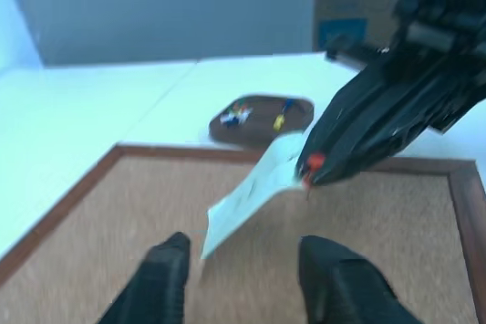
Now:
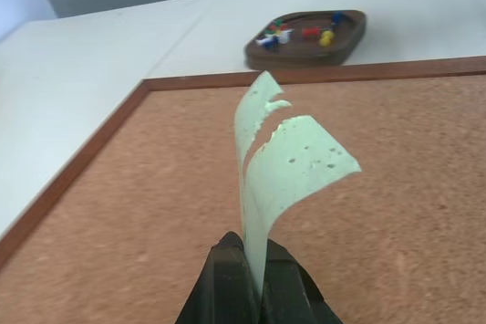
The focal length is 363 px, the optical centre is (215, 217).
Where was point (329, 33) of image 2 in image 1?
[281, 119]
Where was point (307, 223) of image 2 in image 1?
[242, 295]
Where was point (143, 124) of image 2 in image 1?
[112, 188]
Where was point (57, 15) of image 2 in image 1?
[43, 62]
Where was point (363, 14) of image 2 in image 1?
[311, 104]
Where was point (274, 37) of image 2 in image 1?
[235, 118]
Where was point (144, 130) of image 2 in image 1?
[112, 194]
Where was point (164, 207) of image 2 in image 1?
[123, 272]
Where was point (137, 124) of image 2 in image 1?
[106, 188]
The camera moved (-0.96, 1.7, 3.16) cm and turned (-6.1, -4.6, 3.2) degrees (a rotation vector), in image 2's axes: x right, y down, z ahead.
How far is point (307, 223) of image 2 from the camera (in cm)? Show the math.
Same point in image 1: (242, 295)
Lens distortion: small
Corrected for the turn = (242, 295) rotated by (6.1, 4.6, -3.2) degrees = (274, 253)
Parallax in x = 274 − 307 = -33 px
Pixels from centre = 274 − 215 = 59 px
Depth = (focal length × move right − pixels from centre × move ahead) / parallax = (363 × (-0.96) − 59 × 3.16) / (-33) = (-348.48 − 186.44) / (-33) = -534.92 / (-33) = 16.2 cm
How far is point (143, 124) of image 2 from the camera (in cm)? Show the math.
Same point in image 1: (112, 188)
Lens distortion: small
Corrected for the turn = (112, 188) rotated by (6.1, 4.6, -3.2) degrees = (139, 155)
Parallax in y = 155 − 124 = 31 px
Pixels from centre = 155 − 217 = -62 px
Depth = (focal length × move down − pixels from centre × move ahead) / parallax = (363 × 1.7 − (-62) × 3.16) / 31 = (617.1 − (-195.92)) / 31 = 813.02 / 31 = 26.2 cm
